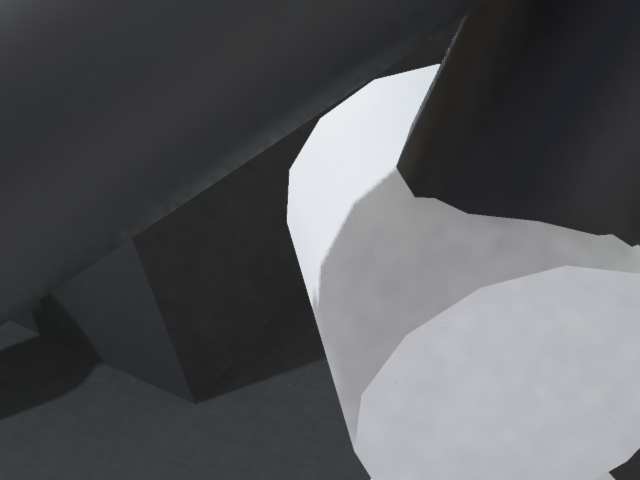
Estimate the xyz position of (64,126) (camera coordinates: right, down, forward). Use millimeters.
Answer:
(-45, -20, 170)

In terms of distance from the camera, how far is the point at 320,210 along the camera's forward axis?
0.31 metres

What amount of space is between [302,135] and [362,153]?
0.27m

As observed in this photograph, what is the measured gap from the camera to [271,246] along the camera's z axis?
0.57 meters

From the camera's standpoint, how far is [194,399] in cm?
54.3

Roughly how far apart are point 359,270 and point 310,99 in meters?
0.09

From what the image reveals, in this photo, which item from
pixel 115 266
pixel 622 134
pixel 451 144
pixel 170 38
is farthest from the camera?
pixel 115 266

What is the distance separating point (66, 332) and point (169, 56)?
17.54 inches

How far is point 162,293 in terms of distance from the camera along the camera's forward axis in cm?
49.6

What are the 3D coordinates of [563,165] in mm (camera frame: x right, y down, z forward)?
(62, -19, 245)

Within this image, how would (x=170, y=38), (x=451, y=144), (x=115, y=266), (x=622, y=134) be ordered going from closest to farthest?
(x=170, y=38), (x=622, y=134), (x=451, y=144), (x=115, y=266)

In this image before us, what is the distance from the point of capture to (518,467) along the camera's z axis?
0.29 m

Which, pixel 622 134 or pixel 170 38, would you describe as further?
pixel 622 134

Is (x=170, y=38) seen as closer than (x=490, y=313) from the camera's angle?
Yes

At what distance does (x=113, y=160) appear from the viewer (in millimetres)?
176

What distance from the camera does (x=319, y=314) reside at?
30.2 cm

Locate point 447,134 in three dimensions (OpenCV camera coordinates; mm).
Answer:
(35, -29, 262)

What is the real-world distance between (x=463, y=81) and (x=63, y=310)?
37.3 centimetres

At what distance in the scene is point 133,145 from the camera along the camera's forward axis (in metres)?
0.18

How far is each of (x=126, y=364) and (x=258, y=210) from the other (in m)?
0.12

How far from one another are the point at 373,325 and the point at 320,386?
0.29m

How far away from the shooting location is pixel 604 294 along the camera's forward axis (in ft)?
0.82

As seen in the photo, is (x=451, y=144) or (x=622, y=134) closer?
(x=622, y=134)
